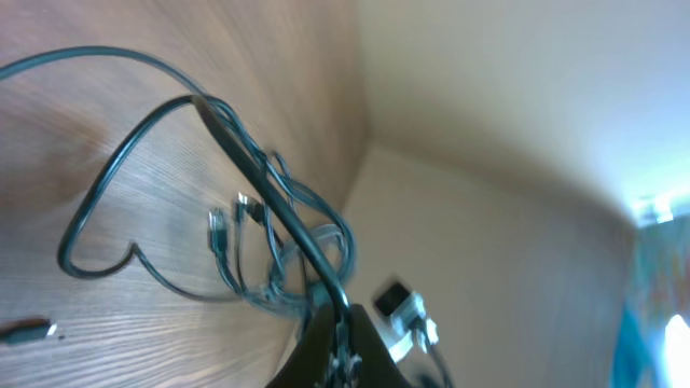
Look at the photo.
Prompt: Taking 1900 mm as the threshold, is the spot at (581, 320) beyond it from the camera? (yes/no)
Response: no

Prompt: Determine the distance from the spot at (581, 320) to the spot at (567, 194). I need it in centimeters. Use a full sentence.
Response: Between the spot at (581, 320) and the spot at (567, 194), the distance is 33.5 cm.

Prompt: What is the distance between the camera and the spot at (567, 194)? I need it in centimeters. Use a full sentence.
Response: The range from the camera to the spot at (567, 194) is 95.1 cm.

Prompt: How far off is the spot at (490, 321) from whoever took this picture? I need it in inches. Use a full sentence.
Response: The estimated depth of the spot at (490, 321) from the camera is 36.9 in.

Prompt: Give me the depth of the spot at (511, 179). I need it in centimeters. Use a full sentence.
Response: In camera coordinates, the spot at (511, 179) has a depth of 99.0 cm.

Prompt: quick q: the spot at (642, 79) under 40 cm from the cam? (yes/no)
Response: no

